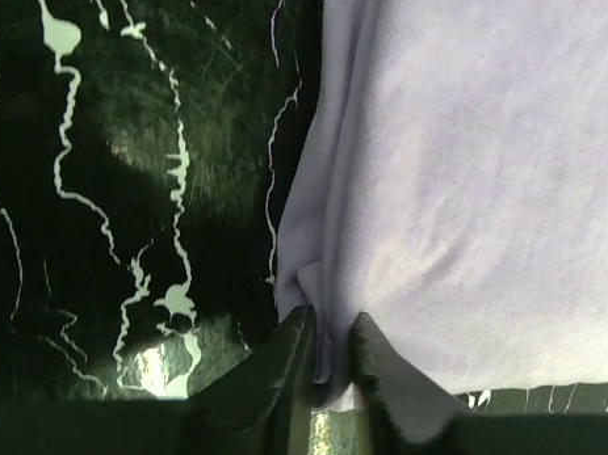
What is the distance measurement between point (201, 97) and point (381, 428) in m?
0.096

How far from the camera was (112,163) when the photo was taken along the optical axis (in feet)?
0.408

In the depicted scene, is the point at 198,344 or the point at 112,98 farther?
the point at 198,344

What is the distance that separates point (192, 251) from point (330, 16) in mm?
72

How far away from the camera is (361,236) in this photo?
146 millimetres

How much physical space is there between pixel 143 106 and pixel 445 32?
87mm

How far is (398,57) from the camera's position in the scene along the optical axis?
0.463 ft

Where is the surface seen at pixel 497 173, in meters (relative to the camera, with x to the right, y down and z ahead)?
(0.067, -0.019, 0.175)

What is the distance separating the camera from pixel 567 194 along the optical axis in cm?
19.4

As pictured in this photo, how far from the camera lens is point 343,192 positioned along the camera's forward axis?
0.468 ft

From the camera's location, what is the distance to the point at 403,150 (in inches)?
5.94

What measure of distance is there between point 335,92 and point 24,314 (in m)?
0.095

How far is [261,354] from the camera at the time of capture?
0.338 ft

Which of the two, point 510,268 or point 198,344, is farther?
point 510,268

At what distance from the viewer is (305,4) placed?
0.457 ft

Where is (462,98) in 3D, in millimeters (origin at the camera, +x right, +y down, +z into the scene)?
(50, -40, 160)

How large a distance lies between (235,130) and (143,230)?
0.035 m

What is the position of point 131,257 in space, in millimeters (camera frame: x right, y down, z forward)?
(-43, 8, 133)

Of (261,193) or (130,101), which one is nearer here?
(130,101)

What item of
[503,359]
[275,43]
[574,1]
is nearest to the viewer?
[275,43]

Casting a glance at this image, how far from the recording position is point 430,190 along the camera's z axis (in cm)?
16.1

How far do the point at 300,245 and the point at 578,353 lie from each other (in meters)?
0.152

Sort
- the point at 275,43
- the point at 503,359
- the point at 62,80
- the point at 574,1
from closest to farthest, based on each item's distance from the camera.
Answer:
the point at 62,80, the point at 275,43, the point at 574,1, the point at 503,359
